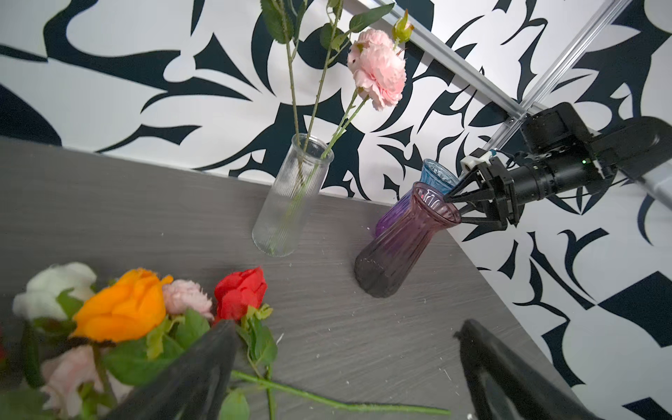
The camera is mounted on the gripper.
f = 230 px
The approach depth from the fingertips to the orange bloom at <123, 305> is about 92 mm.
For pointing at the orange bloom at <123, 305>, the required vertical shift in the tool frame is down.
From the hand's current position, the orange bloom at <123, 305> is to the left.
